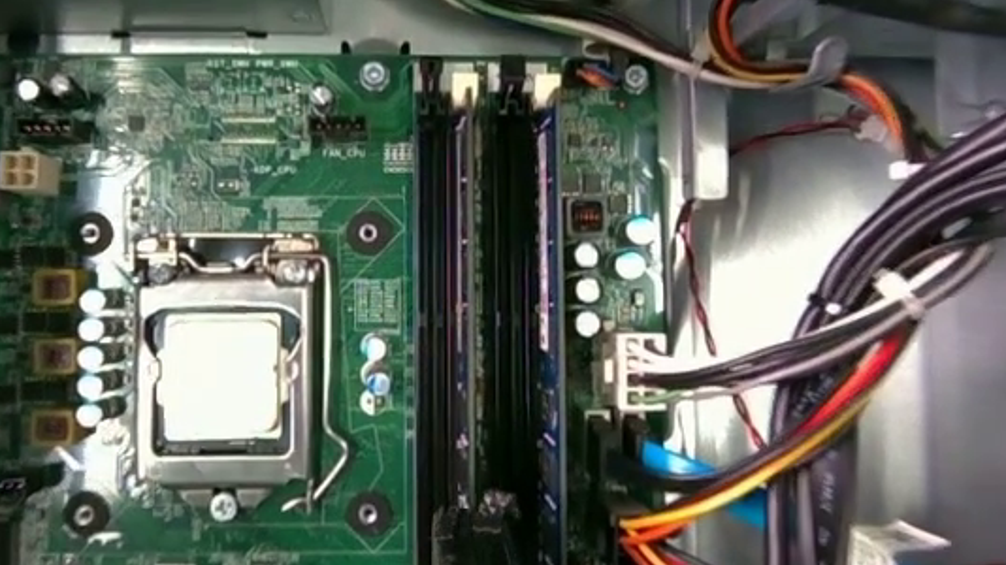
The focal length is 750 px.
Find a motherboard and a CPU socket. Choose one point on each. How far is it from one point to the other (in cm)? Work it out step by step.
Motherboard: at (183, 326), depth ~ 19.6 cm
CPU socket: at (232, 364), depth ~ 19.5 cm
Difference in the image plane ~ 1.6 cm
Depth difference = 19.6 - 19.5 = 0.1 cm
Total distance = sqrt(difference in the image plane**2 + depth difference**2) = sqrt(1.6**2 + 0.1**2) = 1.6 cm
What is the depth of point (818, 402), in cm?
15.5
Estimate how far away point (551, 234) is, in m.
0.185
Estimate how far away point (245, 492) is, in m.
0.195
